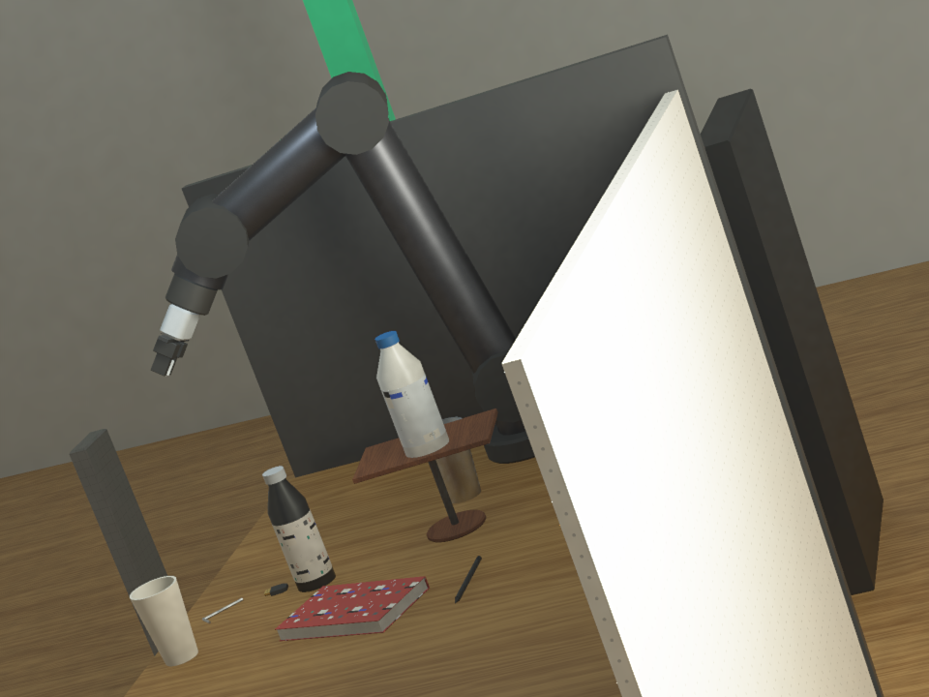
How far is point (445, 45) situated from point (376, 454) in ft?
11.359

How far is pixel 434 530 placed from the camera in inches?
115.90

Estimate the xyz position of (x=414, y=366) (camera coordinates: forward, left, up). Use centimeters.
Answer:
(284.2, 6.6, -2.4)

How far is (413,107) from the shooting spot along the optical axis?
635.1 centimetres

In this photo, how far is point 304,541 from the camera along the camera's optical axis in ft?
9.490

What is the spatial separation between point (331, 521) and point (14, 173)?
13.171 feet

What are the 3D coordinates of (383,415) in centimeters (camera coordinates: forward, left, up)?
(342.8, 13.0, -10.8)

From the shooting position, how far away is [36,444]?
7.256 meters

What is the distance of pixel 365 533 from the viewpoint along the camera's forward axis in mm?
3060

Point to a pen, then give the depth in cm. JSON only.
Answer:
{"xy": [467, 579], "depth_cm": 273.1}

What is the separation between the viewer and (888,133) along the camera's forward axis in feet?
19.396

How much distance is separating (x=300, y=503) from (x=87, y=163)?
4.098 m

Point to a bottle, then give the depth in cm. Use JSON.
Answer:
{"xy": [297, 533], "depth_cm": 288.8}

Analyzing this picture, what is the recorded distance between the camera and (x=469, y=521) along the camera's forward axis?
9.620 feet

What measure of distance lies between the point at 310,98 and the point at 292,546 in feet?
12.167

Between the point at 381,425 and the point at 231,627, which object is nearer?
the point at 231,627

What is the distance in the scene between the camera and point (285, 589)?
9.659 feet

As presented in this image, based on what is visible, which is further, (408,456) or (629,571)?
(408,456)

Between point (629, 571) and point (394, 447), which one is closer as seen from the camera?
point (629, 571)
